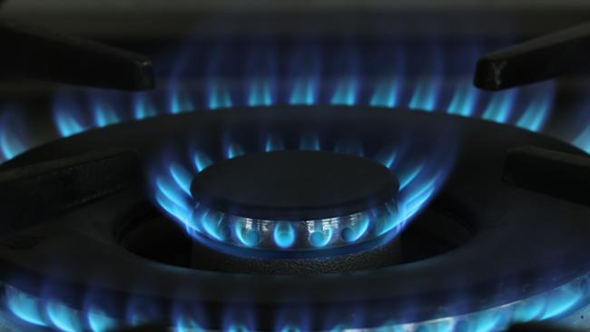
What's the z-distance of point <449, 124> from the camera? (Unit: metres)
0.321 m, roughly.
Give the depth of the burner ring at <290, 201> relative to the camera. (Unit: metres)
Maybe 0.254 m.
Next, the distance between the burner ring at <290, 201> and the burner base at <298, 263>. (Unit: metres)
I'd say 0.013 m.
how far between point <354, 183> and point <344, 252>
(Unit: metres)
Around 0.017 m.
